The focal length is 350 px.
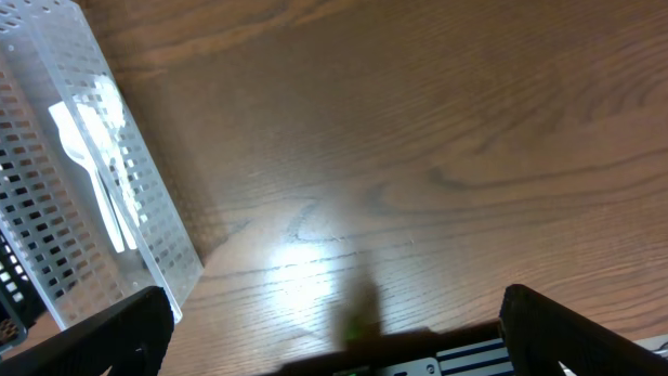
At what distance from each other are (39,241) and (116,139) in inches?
5.09

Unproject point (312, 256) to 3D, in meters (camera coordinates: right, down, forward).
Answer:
(-0.025, 0.079, 0.408)

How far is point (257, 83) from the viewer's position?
1.198 feet

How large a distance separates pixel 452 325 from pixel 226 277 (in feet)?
0.901

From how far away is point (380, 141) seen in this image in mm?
373

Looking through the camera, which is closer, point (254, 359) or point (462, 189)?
point (462, 189)

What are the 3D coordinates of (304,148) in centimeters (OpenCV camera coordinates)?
(-3.2, -4.2, 37.9)

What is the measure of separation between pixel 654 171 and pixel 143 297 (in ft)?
1.560

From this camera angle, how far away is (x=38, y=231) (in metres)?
0.344

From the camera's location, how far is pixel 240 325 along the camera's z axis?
434 millimetres

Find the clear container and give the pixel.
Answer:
(51, 241)

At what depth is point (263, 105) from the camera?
0.370 metres

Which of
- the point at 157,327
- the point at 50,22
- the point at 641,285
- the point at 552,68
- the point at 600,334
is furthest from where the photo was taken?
the point at 641,285

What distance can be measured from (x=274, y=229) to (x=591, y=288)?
36.7cm

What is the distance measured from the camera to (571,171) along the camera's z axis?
371 millimetres

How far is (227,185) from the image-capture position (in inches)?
15.44

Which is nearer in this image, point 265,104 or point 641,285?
point 265,104

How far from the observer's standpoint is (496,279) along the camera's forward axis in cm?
40.4
